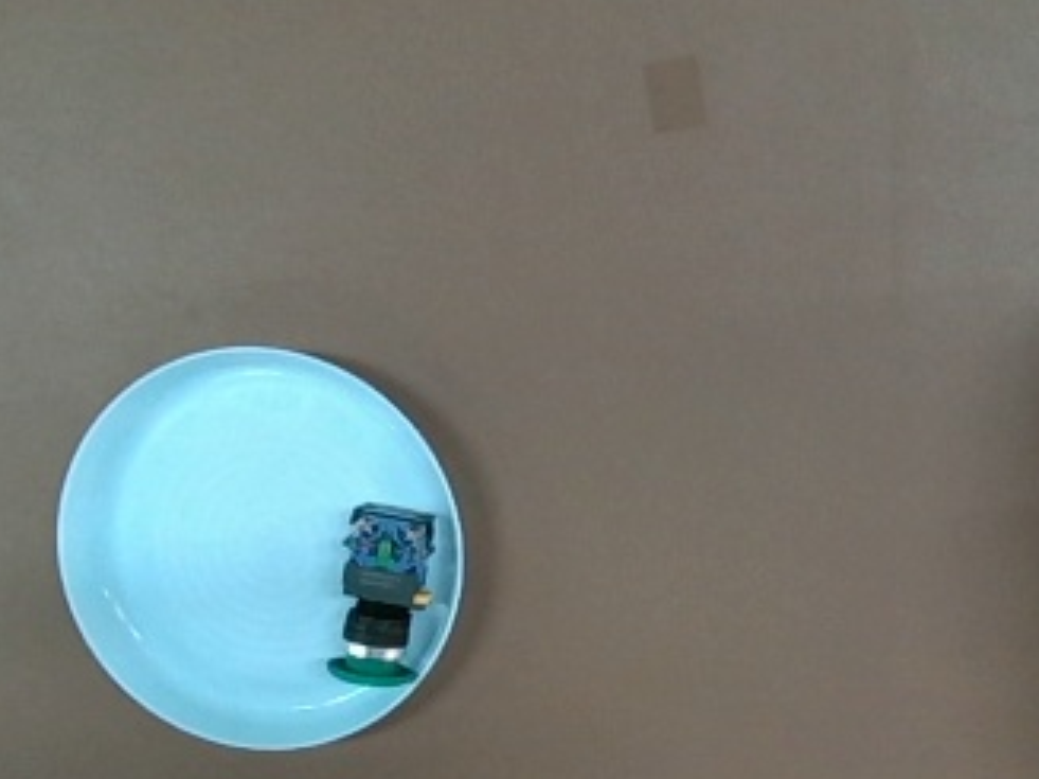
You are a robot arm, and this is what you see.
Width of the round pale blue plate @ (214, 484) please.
around 18.3 centimeters

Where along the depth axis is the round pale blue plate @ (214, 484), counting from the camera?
around 56.3 centimeters

